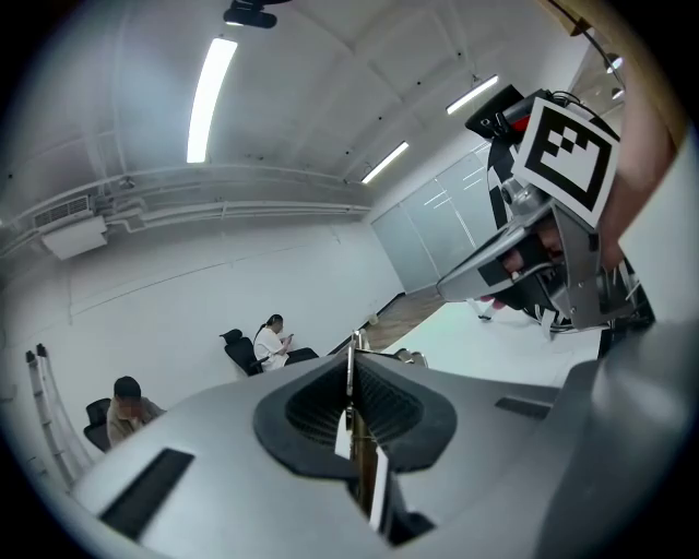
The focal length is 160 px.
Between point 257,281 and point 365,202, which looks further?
point 365,202

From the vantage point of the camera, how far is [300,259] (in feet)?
10.004

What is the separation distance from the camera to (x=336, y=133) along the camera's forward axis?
2665mm

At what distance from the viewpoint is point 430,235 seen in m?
3.811

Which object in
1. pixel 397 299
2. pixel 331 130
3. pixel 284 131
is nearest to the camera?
pixel 284 131

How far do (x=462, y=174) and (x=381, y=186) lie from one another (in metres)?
2.159

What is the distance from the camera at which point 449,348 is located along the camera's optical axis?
15.40 inches

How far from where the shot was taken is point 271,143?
221.2 centimetres

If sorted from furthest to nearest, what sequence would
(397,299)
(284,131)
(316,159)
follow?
(397,299)
(316,159)
(284,131)

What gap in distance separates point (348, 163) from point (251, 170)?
239.8cm

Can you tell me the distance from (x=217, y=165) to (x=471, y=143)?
4.690 m

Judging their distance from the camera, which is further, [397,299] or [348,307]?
[397,299]

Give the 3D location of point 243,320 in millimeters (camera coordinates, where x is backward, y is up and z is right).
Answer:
(-2013, -586, -1466)

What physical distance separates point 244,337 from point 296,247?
1.863 metres

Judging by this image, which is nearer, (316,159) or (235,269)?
(235,269)

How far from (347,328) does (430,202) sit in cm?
350.8

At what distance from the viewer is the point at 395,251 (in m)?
4.598

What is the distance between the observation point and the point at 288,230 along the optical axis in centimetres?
309.6

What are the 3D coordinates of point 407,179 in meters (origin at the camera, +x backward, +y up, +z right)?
(-3.782, 2.567, 1.522)

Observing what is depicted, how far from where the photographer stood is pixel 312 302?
288.8 cm

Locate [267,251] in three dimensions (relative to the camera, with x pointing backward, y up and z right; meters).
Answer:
(-2.633, 0.454, -1.406)

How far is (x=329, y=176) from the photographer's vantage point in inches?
110.89

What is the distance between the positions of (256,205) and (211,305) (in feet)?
5.233
